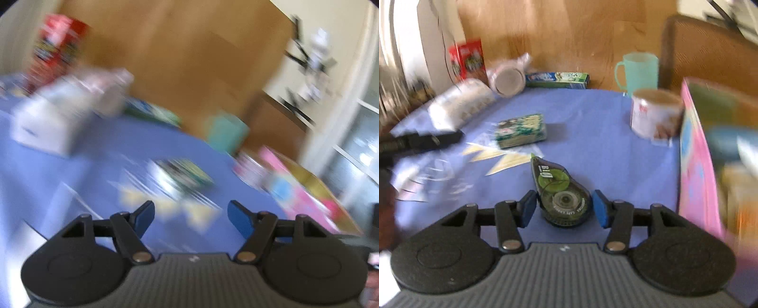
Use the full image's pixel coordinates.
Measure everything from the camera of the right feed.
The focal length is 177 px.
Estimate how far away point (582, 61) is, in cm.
47.8
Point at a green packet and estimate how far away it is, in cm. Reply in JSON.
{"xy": [521, 130], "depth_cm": 26.0}
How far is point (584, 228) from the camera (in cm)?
14.6
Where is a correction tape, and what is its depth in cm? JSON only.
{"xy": [560, 192], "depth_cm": 13.9}
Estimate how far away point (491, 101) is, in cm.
42.0
